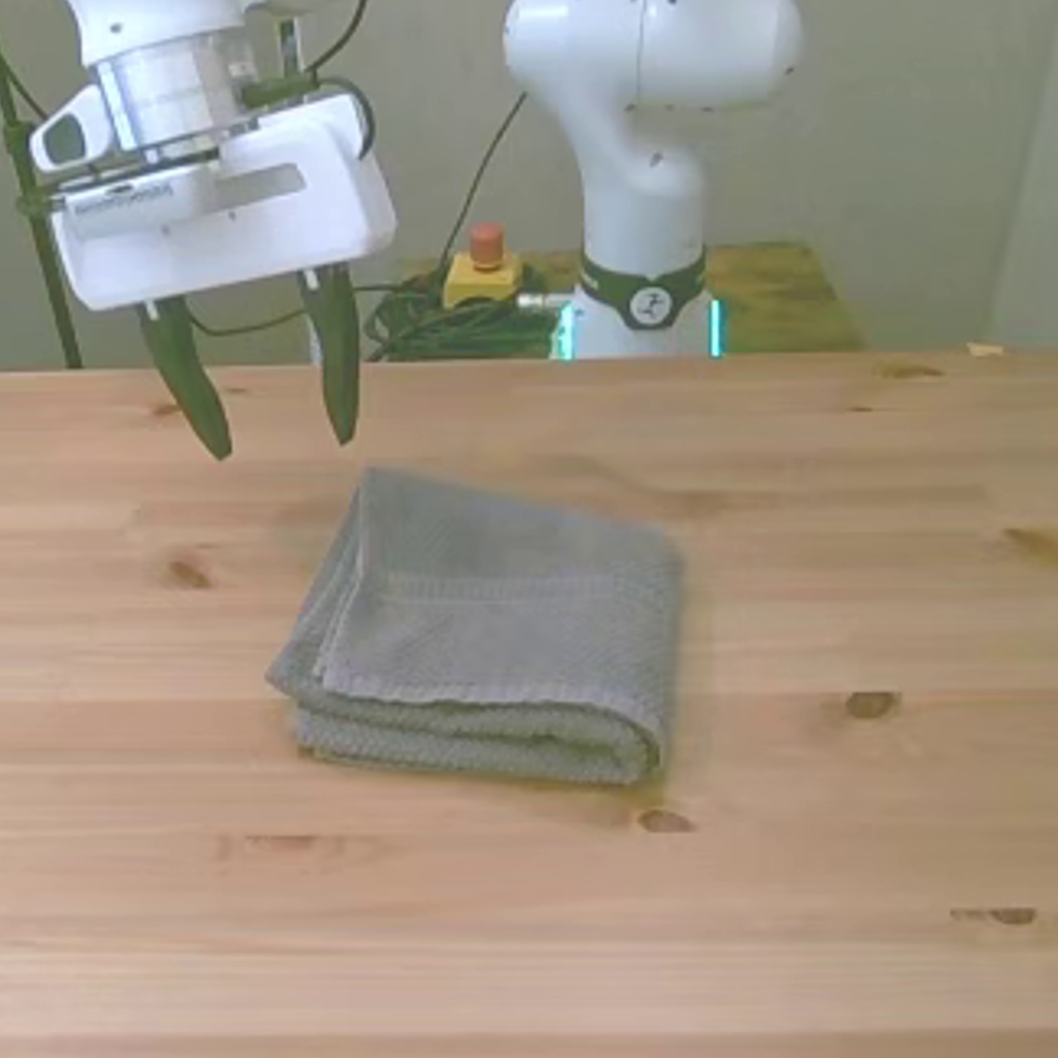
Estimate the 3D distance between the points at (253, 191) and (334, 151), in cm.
5.5
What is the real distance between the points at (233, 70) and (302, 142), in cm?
5.5
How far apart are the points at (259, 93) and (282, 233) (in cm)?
7.1
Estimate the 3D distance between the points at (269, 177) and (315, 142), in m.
0.04
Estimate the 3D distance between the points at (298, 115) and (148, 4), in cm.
9.0
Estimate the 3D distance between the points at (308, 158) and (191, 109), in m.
0.06
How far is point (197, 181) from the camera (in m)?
0.68
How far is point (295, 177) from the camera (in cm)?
65.6
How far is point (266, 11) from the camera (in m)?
0.72
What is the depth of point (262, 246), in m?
0.68
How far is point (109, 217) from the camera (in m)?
0.71
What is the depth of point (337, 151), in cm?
64.1
